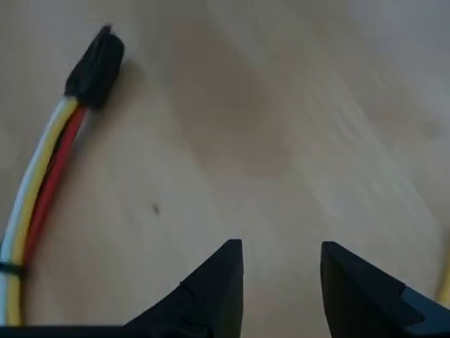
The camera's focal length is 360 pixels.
**Does the right side of the frame lie nearer to the black connector at 97,62 than the left side does?
A) no
B) yes**
A)

**Is the gripper's horizontal pixel coordinate larger or smaller than the black connector at 97,62's, when x is measured from the right edge of the camera image?
A) smaller
B) larger**
A)

